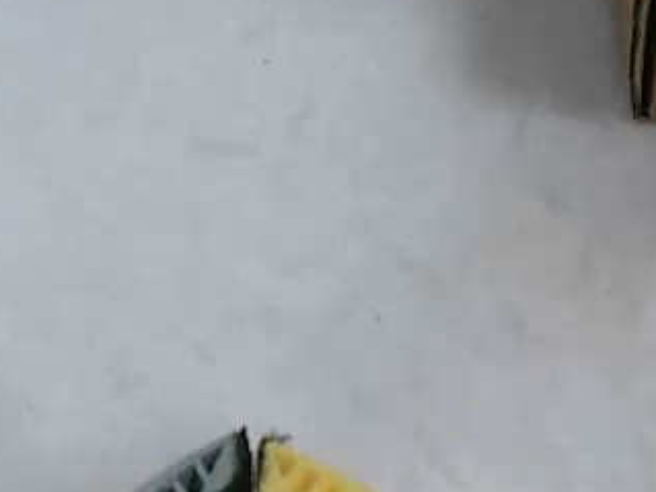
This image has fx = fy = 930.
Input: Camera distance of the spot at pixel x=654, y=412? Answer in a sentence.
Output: The distance between the lens and the spot at pixel x=654, y=412 is 17.7cm.
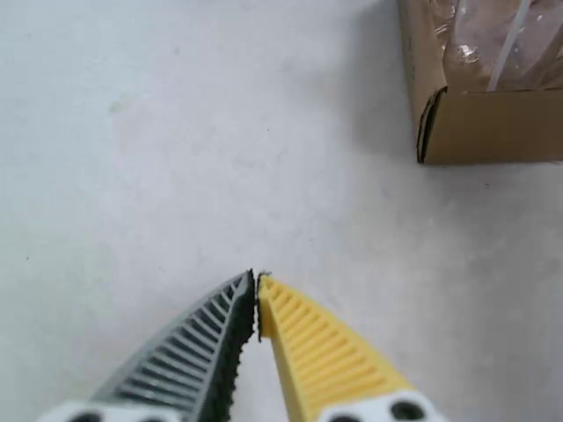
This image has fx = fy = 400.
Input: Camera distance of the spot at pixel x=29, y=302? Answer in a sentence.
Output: The distance between the lens and the spot at pixel x=29, y=302 is 20.9cm.
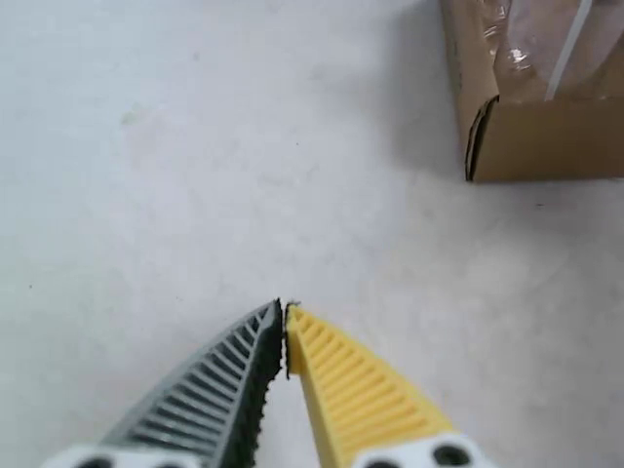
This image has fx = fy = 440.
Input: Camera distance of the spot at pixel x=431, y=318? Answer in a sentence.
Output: The distance between the lens and the spot at pixel x=431, y=318 is 18.3cm.
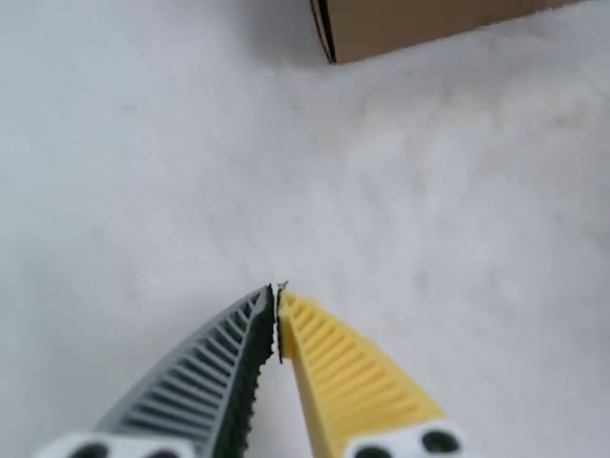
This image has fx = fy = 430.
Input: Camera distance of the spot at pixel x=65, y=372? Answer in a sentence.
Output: The distance between the lens and the spot at pixel x=65, y=372 is 17.1cm.
